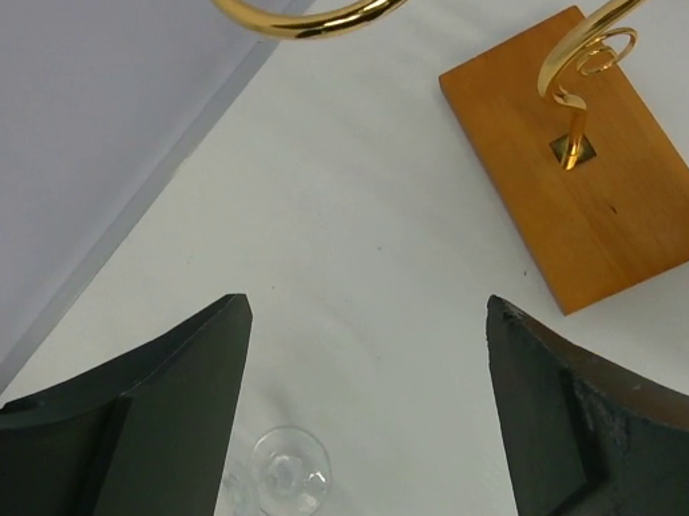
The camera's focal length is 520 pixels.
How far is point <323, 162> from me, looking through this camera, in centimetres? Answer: Roughly 45.4cm.
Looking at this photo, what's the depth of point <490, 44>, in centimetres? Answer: Roughly 42.9cm.
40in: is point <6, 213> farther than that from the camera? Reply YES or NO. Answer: NO.
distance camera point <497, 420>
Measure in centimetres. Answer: Roughly 37.3cm.
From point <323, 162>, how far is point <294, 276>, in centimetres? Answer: Roughly 10.2cm.
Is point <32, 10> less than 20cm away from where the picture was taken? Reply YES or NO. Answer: NO.
